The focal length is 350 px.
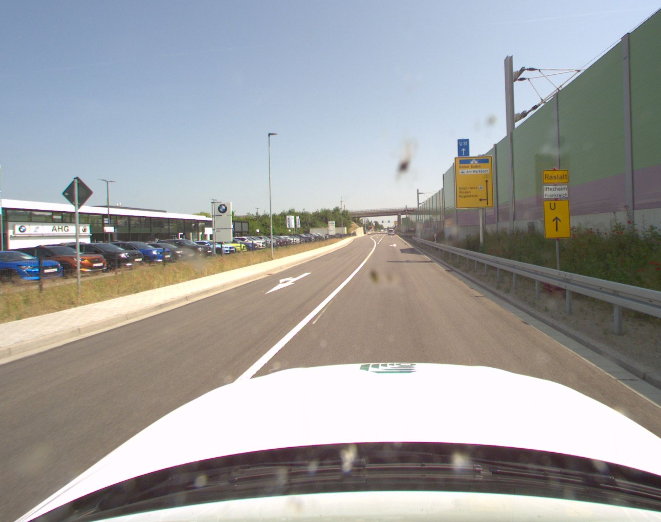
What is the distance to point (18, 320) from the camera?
7883 mm

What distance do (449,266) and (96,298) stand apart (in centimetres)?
1215

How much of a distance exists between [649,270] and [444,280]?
5914 millimetres

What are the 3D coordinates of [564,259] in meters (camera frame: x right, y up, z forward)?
(6.64, 0.01, 8.89)

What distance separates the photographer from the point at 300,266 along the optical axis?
61.5 feet

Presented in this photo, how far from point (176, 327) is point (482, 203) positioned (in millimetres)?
14475

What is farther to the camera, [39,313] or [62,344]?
[39,313]

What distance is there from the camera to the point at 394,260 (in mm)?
18910

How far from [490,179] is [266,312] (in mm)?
17454

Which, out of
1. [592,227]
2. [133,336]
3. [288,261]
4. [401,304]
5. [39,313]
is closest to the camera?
[133,336]

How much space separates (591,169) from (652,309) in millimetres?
7893

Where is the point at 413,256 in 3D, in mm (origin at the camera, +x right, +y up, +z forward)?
(5561, 311, 22002)

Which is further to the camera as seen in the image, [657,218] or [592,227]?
[592,227]

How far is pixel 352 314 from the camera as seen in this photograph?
6841 mm

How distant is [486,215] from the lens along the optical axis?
21069 mm

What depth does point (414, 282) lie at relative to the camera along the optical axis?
1074 cm

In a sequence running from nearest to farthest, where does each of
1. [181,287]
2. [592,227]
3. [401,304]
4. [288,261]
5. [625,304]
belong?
[625,304]
[401,304]
[592,227]
[181,287]
[288,261]

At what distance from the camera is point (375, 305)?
7.64m

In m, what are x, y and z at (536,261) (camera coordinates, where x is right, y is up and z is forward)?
(6.42, -0.03, 9.90)

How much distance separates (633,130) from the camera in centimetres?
753

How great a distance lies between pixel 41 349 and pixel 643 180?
41.8 feet

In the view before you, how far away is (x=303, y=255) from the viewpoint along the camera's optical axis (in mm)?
25654

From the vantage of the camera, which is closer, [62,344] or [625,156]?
[62,344]
